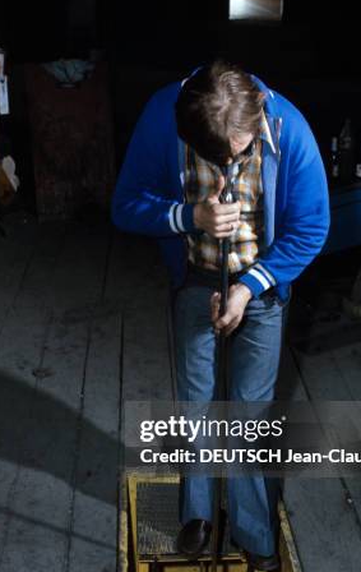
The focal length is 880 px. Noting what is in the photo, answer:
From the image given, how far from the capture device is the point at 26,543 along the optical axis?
2.66 metres

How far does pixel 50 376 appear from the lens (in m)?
3.62

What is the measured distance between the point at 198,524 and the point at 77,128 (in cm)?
354

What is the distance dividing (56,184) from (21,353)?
6.49 ft

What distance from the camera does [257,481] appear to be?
2.46 meters

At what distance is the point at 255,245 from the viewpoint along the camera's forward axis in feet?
7.54

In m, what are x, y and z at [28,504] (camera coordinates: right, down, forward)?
(-0.49, 0.71, 2.84)

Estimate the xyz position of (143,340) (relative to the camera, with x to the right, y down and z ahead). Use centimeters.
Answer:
(-17, 24, 393)

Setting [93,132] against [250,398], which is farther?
[93,132]

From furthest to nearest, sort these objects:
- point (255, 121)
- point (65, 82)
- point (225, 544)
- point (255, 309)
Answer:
point (65, 82) > point (225, 544) > point (255, 309) > point (255, 121)

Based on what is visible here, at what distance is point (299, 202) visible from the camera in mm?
2200

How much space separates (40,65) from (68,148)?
57cm

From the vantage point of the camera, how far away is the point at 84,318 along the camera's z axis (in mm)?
4156

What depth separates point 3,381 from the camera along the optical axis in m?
3.59

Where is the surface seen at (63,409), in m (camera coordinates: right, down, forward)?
(-0.45, 0.48, 3.38)

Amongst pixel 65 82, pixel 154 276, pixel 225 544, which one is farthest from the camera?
pixel 65 82

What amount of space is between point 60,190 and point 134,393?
2.40 m

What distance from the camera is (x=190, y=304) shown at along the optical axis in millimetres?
2337

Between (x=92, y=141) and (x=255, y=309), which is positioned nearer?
(x=255, y=309)

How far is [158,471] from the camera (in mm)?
2996

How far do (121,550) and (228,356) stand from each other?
69 centimetres

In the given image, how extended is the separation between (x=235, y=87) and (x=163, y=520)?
1.49 metres

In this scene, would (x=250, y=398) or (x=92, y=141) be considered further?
(x=92, y=141)
